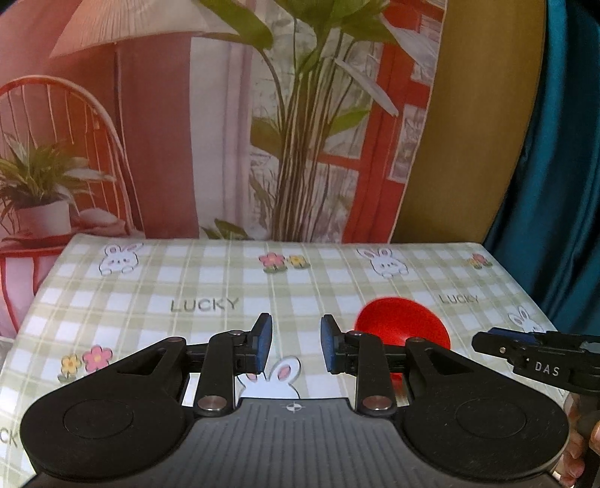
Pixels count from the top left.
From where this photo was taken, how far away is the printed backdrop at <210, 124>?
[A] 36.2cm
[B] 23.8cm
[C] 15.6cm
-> [A] 36.2cm
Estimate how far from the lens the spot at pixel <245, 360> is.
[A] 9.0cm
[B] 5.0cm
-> [A] 9.0cm
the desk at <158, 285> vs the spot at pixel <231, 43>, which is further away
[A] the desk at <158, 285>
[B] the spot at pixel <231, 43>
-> [A] the desk at <158, 285>
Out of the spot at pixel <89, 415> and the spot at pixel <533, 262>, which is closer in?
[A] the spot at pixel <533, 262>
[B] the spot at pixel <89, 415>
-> [B] the spot at pixel <89, 415>
